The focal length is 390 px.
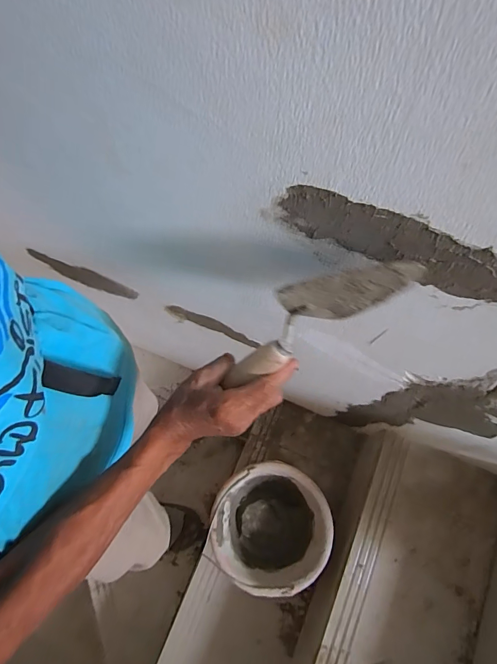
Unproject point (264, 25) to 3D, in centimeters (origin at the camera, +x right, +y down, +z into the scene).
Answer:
(0.8, -15.0, 19.3)

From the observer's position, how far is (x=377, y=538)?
0.80 meters

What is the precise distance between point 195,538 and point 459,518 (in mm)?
693

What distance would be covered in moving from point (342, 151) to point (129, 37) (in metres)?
0.14

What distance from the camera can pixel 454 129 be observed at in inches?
7.91

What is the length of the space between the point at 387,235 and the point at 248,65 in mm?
149

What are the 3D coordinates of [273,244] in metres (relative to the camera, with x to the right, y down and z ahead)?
(0.024, -0.083, 0.373)

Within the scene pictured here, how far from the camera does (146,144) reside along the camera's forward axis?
310mm

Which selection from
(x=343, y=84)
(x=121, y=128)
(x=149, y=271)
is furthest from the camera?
(x=149, y=271)

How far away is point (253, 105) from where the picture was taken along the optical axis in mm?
237

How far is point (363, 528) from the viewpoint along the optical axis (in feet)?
2.71

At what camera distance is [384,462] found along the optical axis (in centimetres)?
86.5

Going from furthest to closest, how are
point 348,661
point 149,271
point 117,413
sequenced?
point 348,661
point 149,271
point 117,413

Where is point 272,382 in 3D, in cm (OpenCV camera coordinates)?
(2.4, 5.0, 39.1)

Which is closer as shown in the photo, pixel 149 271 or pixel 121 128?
pixel 121 128

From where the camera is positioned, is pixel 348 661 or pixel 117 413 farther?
pixel 348 661

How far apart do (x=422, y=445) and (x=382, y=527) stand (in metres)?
0.19

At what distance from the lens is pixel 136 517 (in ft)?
1.95

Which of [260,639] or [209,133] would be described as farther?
[260,639]

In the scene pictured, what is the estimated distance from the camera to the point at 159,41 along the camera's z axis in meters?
0.22

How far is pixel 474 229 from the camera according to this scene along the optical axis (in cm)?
25.5

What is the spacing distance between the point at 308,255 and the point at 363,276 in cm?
7.2

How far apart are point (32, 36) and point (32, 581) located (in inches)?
16.40
